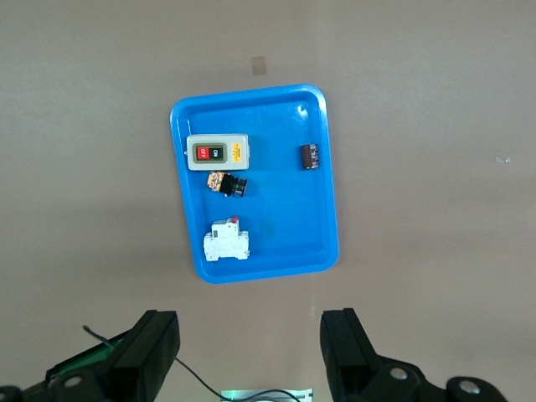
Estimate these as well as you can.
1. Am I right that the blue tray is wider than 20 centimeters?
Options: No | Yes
Yes
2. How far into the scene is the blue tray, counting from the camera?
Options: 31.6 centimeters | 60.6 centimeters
60.6 centimeters
